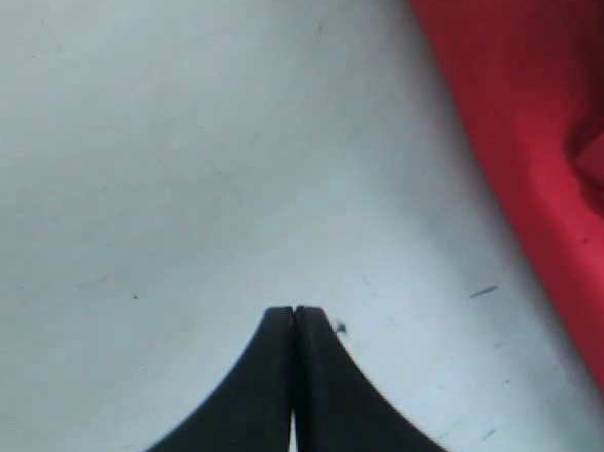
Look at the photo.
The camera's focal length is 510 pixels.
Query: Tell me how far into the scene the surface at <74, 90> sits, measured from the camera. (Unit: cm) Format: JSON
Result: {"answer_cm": 15.6}
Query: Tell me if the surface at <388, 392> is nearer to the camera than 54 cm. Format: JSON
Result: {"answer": true}
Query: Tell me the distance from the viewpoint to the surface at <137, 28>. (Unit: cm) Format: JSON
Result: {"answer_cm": 15.5}
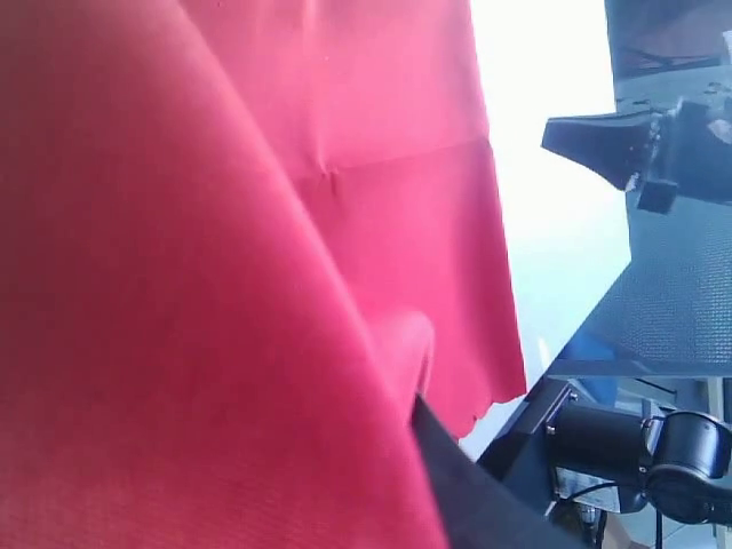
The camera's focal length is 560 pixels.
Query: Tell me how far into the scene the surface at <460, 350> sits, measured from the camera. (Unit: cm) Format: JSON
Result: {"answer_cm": 48.6}
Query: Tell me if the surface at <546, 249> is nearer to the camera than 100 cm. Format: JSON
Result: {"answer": true}
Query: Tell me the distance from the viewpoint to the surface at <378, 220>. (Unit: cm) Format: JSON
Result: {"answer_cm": 39.6}
